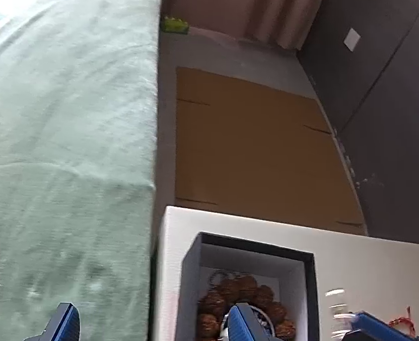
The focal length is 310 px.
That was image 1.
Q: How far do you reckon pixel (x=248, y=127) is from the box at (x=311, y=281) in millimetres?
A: 932 mm.
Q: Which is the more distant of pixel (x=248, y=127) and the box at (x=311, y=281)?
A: Pixel (x=248, y=127).
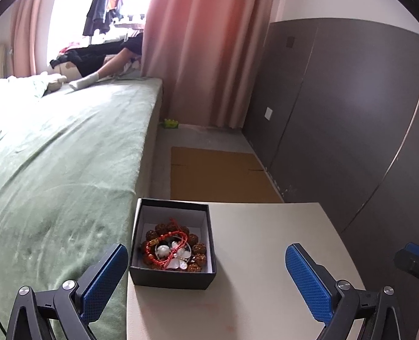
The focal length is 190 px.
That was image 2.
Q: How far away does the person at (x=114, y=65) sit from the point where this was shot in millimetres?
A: 1178 mm.
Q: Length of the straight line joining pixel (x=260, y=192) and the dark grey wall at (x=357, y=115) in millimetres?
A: 737 mm.
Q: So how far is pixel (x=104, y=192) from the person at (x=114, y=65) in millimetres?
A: 1335 mm.
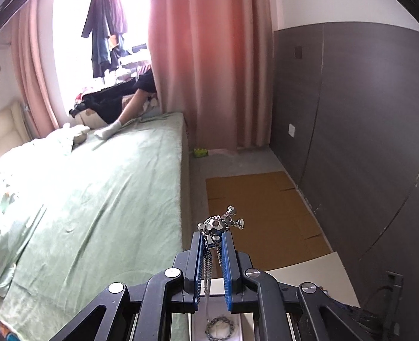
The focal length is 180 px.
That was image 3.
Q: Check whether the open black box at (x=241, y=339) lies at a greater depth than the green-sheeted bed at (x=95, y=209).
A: No.
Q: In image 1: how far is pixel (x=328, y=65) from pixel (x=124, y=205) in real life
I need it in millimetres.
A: 1385 mm.
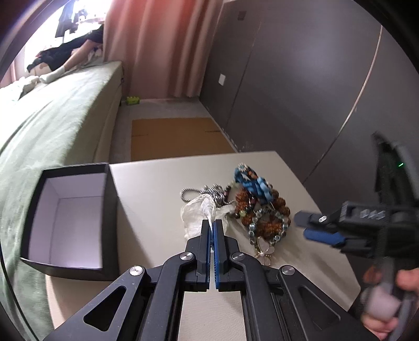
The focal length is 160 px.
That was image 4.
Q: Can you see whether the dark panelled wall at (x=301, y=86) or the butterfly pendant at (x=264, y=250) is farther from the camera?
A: The dark panelled wall.
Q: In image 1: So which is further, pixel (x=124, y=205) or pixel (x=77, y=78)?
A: Pixel (x=77, y=78).
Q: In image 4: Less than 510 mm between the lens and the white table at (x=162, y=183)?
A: Yes.
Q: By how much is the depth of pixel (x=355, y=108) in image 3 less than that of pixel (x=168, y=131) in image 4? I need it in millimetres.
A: 462 mm.
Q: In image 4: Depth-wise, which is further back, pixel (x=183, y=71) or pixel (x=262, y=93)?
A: Pixel (x=183, y=71).
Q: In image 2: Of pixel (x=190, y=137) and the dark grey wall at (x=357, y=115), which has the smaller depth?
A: The dark grey wall at (x=357, y=115).
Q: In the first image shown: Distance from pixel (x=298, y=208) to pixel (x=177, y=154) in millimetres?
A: 413 mm.
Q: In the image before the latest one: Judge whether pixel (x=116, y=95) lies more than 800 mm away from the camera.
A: Yes.
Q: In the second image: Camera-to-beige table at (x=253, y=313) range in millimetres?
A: 201 mm.
